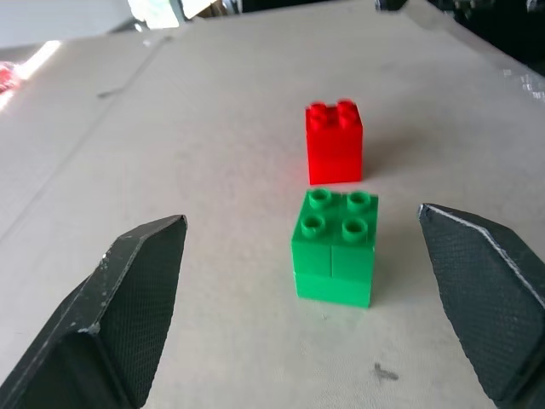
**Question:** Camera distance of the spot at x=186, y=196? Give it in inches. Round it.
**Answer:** 8

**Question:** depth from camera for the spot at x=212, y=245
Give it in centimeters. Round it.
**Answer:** 18

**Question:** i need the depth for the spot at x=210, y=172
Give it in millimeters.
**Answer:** 226

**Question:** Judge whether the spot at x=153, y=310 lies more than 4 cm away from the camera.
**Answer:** Yes.

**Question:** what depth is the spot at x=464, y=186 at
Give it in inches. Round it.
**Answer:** 7

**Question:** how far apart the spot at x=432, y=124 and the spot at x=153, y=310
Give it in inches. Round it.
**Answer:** 9

